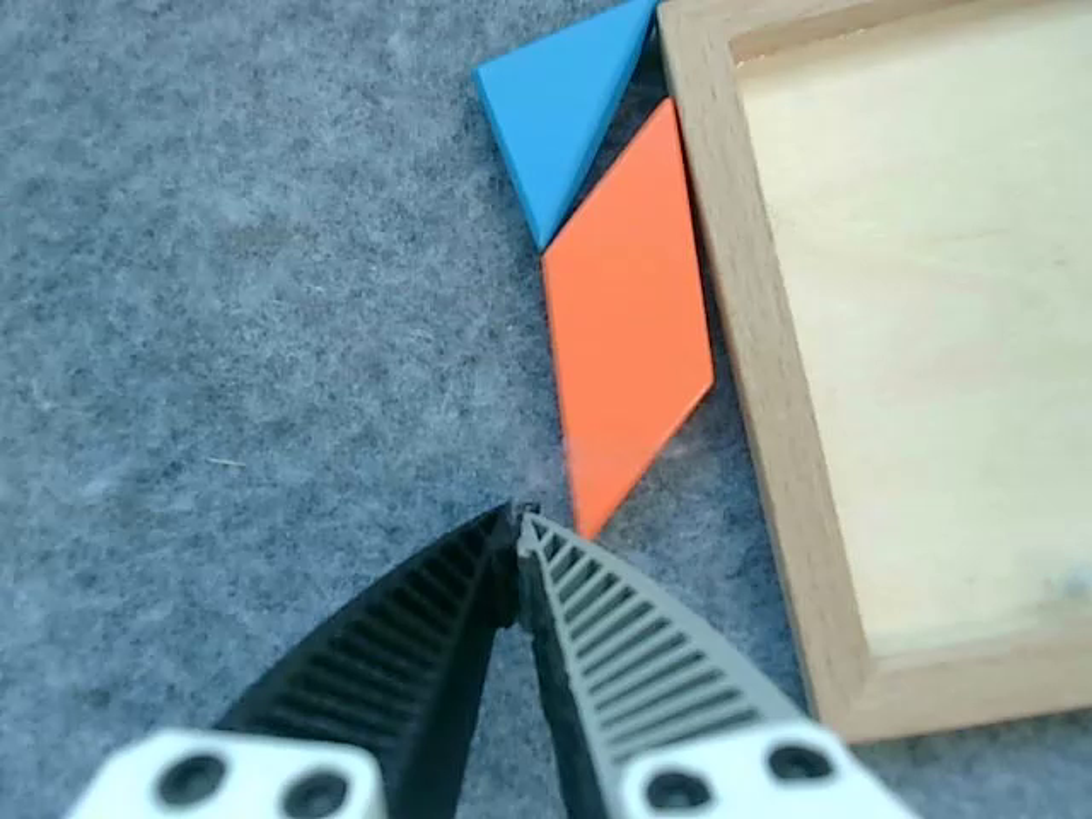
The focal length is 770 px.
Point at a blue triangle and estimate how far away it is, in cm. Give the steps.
Pixel: (565, 101)
Opposite edges: (476, 68), (606, 129)
Size in pixels = √((606 − 476)² + (129 − 68)²) = 144 px
Real size ≈ 2.4 cm
Depth = focal length × real size / size in pixels = 770 × 2.4 / 144 = 12.8 cm
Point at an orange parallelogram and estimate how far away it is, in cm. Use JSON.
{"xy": [627, 326], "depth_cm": 12.3}
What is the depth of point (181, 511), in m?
0.14
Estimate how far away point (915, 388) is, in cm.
12.4
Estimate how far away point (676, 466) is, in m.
0.13
